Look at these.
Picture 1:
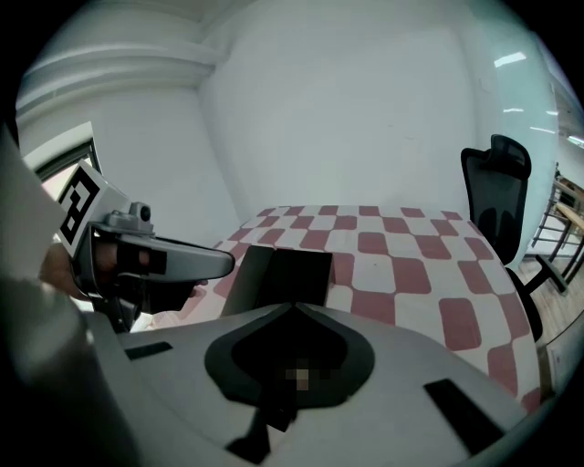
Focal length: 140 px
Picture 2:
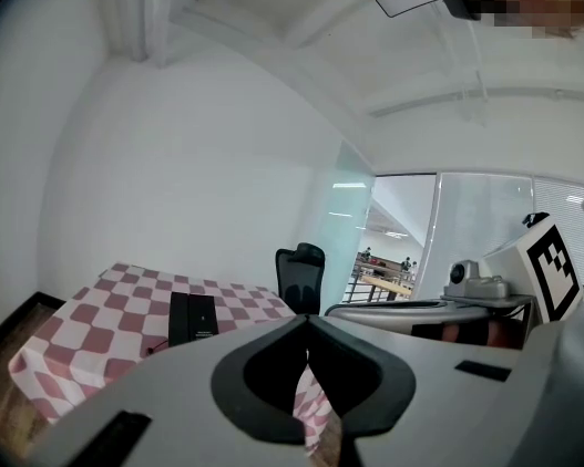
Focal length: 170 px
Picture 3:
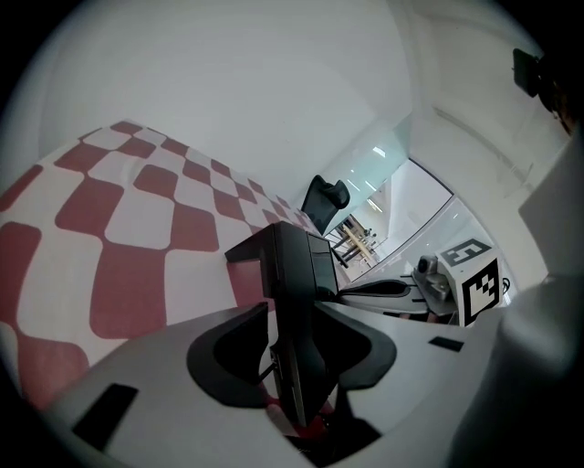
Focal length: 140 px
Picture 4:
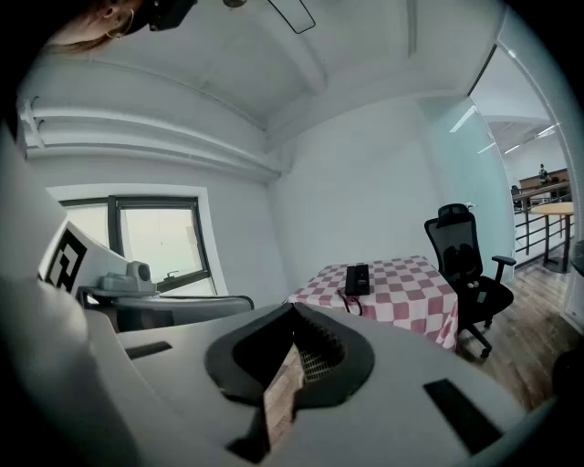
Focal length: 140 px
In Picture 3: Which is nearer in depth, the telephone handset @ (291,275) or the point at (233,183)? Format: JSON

{"result": "telephone handset @ (291,275)"}

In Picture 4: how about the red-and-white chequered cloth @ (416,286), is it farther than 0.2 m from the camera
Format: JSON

{"result": true}

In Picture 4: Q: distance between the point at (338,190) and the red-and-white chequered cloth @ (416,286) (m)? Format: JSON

{"result_m": 0.94}

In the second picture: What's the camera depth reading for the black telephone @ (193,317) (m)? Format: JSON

{"result_m": 0.36}

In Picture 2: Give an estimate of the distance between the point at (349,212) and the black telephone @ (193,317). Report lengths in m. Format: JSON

{"result_m": 2.05}

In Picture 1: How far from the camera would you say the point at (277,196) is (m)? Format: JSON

{"result_m": 1.22}

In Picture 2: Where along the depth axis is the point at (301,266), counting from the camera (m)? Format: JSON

{"result_m": 1.38}

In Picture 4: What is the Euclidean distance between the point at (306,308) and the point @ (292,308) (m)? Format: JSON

{"result_m": 0.01}

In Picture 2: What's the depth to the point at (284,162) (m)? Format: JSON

{"result_m": 1.52}

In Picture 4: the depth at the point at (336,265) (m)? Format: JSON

{"result_m": 0.98}

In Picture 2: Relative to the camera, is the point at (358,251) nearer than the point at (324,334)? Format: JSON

{"result": false}

